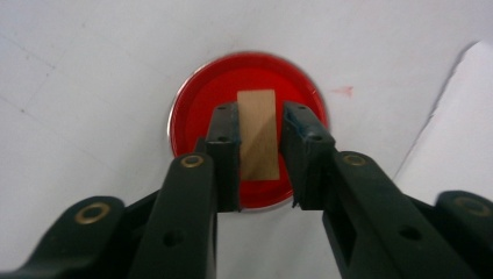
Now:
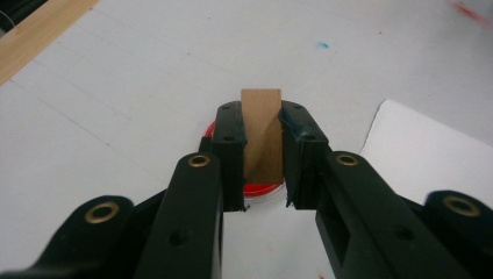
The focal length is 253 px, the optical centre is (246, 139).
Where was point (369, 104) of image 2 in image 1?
[444, 48]
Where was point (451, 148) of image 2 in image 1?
out of view
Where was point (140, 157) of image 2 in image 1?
[78, 133]
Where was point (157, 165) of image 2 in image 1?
[106, 147]
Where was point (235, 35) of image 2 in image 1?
out of view
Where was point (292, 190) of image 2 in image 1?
on the gripper
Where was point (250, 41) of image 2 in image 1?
out of view
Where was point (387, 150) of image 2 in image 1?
[464, 130]
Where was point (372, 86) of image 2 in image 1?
[455, 15]
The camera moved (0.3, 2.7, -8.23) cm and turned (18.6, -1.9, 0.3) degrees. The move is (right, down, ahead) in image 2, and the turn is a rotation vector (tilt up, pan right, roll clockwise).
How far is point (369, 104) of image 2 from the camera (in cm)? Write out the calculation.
Match in image 1: (444, 48)
Lens distortion: small
Without the rotation = (444, 48) rotated by (-18.6, 1.9, -0.3) degrees = (445, 132)
Parallax in x = 445 - 369 = 76 px
Pixels from centre = 445 - 246 = 199 px
Depth = (focal length * move right - pixels from centre * move ahead) / parallax = (253 * 0.3 - 199 * (-8.23)) / 76 = (75.9 - (-1637.77)) / 76 = 1713.67 / 76 = 22.5 cm
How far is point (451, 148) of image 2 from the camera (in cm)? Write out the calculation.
Match in image 1: out of view, so can't triangulate
Depth by eye ≈ 20.0 cm
